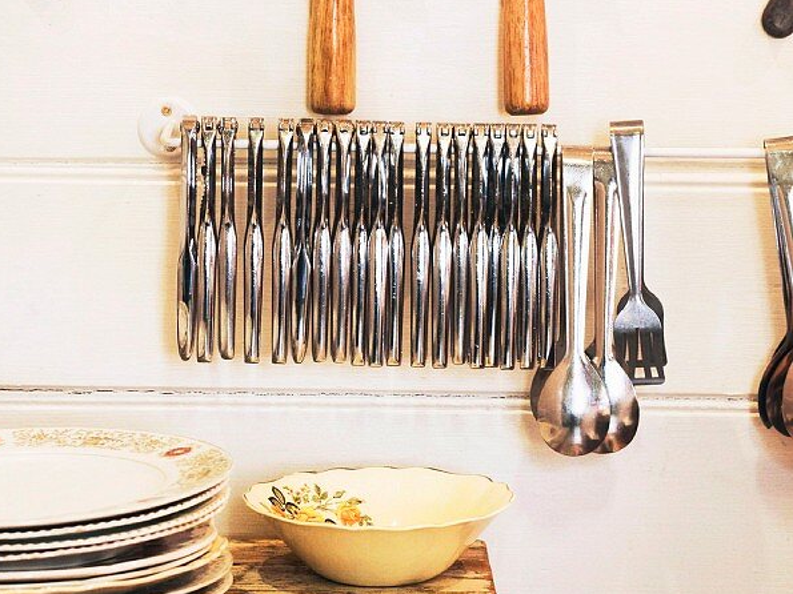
Relative to the camera, the yellow ceramic bowl sits at a depth of 125 cm.
From the viewpoint of this photo, the surface at (x=259, y=377) is 131 cm away.
The surface at (x=733, y=281) is at a depth of 131 cm.
As the crow flies, the yellow ceramic bowl at (x=380, y=521) to the surface at (x=319, y=240) is 18 cm.
Seen from the camera, the surface at (x=611, y=432) lies at a depth of 128 cm.
The camera is separated from the surface at (x=319, y=240) by 126 cm.
The straight-line distance between the surface at (x=611, y=432) and the surface at (x=733, y=281) is 13 cm.
